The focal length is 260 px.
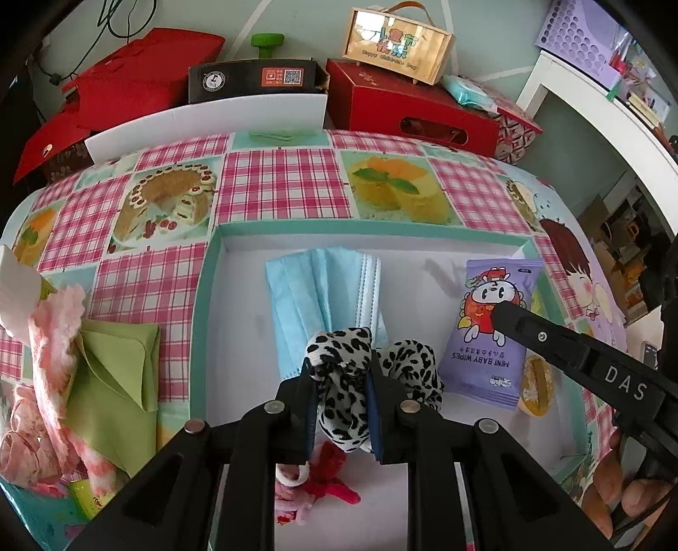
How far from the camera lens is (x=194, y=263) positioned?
7.04 inches

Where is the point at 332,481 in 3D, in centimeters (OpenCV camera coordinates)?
(-0.3, 10.0, 11.0)

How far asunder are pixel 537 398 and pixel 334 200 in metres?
0.243

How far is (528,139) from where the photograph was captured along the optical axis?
0.447m

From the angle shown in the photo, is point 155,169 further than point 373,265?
Yes

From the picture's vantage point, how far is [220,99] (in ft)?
0.827

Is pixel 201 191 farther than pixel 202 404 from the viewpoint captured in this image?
Yes

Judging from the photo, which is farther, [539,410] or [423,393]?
[539,410]

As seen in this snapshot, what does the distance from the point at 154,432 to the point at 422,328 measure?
19.7 cm

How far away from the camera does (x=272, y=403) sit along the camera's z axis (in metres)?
0.079

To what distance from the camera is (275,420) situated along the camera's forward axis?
71 millimetres

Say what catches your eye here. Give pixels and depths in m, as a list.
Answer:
- shallow white tray (212, 263): 0.156 m
- leopard-print scrunchie (339, 382): 0.100 m
- blue face masks (314, 297): 0.154 m

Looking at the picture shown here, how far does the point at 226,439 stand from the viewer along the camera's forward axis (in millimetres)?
67

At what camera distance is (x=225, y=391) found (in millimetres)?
139

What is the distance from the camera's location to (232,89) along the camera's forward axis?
0.247 m

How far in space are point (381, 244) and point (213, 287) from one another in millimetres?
128

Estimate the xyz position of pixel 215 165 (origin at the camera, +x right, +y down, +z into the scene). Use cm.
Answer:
(-12.7, -13.1, 22.8)
